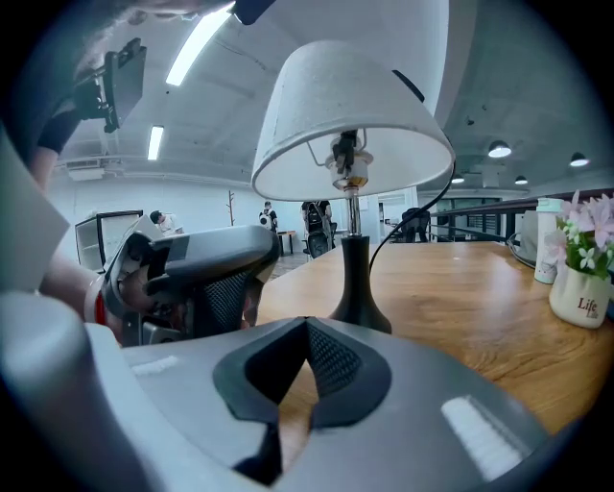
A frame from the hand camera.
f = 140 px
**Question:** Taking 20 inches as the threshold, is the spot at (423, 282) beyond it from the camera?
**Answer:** no

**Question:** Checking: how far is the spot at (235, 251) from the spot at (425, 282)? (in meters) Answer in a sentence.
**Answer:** The spot at (235, 251) and the spot at (425, 282) are 0.392 meters apart.

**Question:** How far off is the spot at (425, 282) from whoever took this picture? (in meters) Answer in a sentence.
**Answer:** The camera is separated from the spot at (425, 282) by 0.287 meters.

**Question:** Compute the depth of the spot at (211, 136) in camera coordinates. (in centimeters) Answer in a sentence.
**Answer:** The spot at (211, 136) is at a depth of 292.7 centimeters.

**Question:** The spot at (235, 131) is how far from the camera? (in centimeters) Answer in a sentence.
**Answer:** The distance from the camera to the spot at (235, 131) is 296.6 centimeters.

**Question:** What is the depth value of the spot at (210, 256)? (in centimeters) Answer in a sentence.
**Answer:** Looking through the camera, the spot at (210, 256) is about 8.2 centimeters away.

